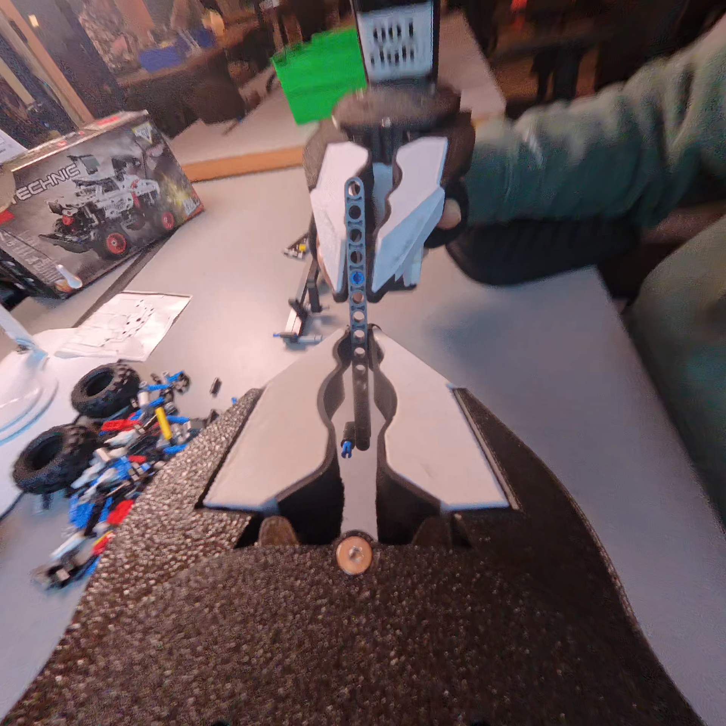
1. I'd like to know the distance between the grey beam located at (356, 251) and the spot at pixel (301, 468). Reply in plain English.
The distance separating the grey beam located at (356, 251) and the spot at pixel (301, 468) is roughly 8.6 centimetres.
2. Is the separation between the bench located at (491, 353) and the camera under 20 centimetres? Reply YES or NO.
NO
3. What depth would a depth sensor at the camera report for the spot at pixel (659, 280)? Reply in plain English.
By my estimate, the spot at pixel (659, 280) is 23.8 centimetres from the camera.
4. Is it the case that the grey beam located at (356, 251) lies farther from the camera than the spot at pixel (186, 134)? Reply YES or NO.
NO
